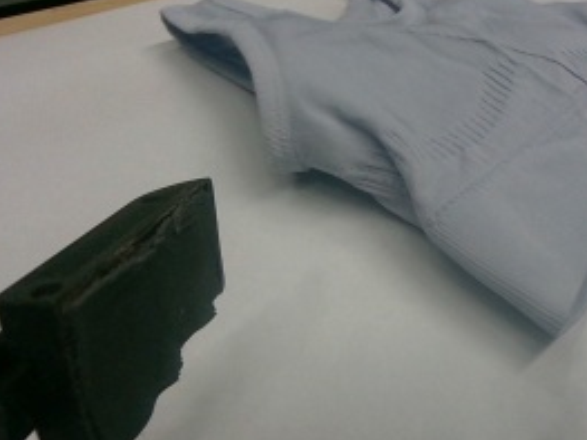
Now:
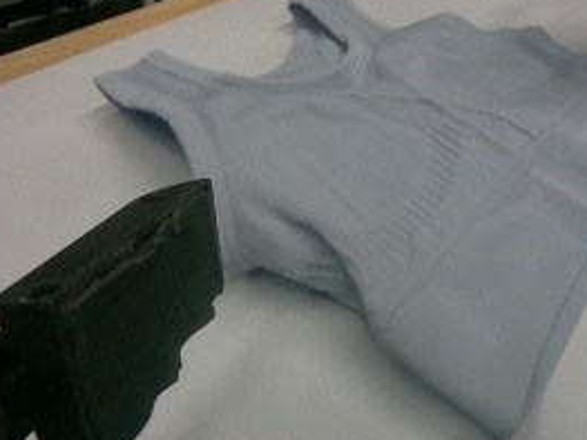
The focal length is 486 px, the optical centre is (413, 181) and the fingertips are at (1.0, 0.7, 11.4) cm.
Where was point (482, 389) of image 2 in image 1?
[531, 285]
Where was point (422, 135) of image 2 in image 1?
[476, 71]
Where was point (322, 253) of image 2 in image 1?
[374, 153]
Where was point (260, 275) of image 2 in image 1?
[309, 180]
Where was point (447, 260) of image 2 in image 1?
[498, 174]
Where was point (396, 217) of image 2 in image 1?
[447, 134]
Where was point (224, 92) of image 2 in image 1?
[285, 18]
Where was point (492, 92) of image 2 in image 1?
[544, 47]
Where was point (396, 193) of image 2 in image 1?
[448, 114]
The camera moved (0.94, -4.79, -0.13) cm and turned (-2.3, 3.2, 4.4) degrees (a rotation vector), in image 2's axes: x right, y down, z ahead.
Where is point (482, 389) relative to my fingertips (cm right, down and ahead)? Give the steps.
Match in image 1: (531, 285)
Lens distortion: small
Corrected for the turn = (531, 285) rotated by (2.3, -3.2, -4.4) degrees = (509, 256)
Parallax in y = 256 - 389 = -133 px
Pixels from centre = 256 - 181 = 75 px
Depth = (focal length · move down - pixels from centre · move ahead) / parallax = (486 · (-4.79) - 75 · (-0.13)) / (-133) = (-2327.94 - (-9.75)) / (-133) = -2318.19 / (-133) = 17.4 cm
Right of the camera = (x - centre x) · depth / focal length = (482 - 413) · 17.4 / 486 = 2.5 cm
Down from the camera = (y - centre y) · depth / focal length = (389 - 181) · 17.4 / 486 = 7.4 cm
Offset = (right, down, depth) - fingertips = (2.5, 7.4, 17.4) - (1.0, 0.7, 11.4) = (1.5, 6.7, 6.0) cm
Would closing now pinch that exact spot? no
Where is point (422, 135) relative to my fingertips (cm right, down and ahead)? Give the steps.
Match in image 1: (476, 71)
Lens distortion: small
Corrected for the turn = (476, 71) rotated by (2.3, -3.2, -4.4) degrees = (440, 47)
Parallax in y = 47 - 135 = -88 px
Pixels from centre = 47 - 181 = -134 px
Depth = (focal length · move down - pixels from centre · move ahead) / parallax = (486 · (-4.79) - (-134) · (-0.13)) / (-88) = (-2327.94 - 17.42) / (-88) = -2345.36 / (-88) = 26.7 cm
Right of the camera = (x - centre x) · depth / focal length = (422 - 413) · 26.7 / 486 = 0.5 cm
Down from the camera = (y - centre y) · depth / focal length = (135 - 181) · 26.7 / 486 = -2.5 cm
Offset = (right, down, depth) - fingertips = (0.5, -2.5, 26.7) - (1.0, 0.7, 11.4) = (-0.5, -3.2, 15.3) cm
Would closing now pinch that exact spot? no
